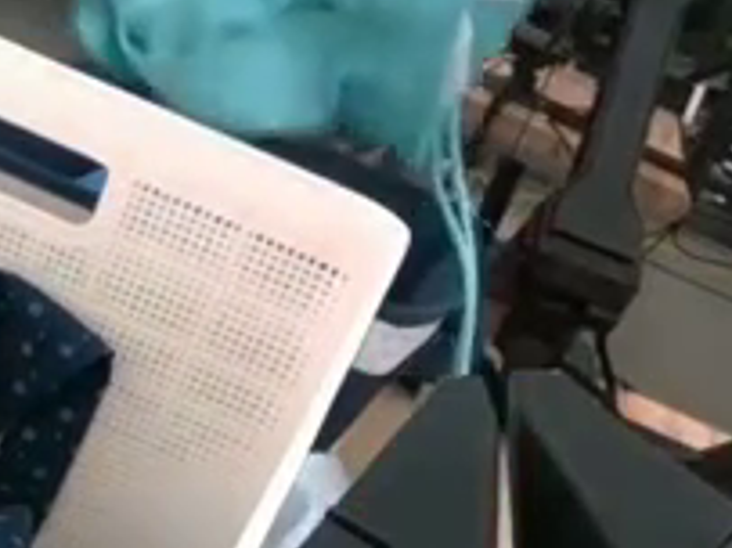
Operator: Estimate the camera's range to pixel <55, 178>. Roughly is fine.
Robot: 0.41 m.
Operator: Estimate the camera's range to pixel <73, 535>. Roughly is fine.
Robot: 0.43 m.
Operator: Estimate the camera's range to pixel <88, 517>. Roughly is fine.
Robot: 0.42 m.
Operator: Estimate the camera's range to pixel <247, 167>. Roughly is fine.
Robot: 0.39 m.
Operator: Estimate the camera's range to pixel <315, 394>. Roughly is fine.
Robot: 0.39 m.
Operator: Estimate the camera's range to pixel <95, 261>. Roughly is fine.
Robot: 0.40 m.
